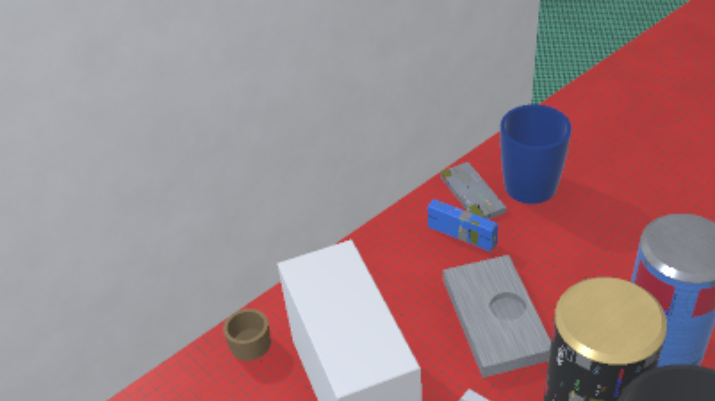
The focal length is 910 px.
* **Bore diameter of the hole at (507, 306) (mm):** 29
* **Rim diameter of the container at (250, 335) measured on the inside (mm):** 29
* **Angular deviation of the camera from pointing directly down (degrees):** 47
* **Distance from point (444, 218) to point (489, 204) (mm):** 53
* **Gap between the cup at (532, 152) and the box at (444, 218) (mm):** 55
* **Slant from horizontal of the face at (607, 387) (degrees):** 90
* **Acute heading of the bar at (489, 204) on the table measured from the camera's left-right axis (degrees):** 66
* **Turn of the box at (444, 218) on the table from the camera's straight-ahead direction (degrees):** 53
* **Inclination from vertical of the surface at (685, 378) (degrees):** 2
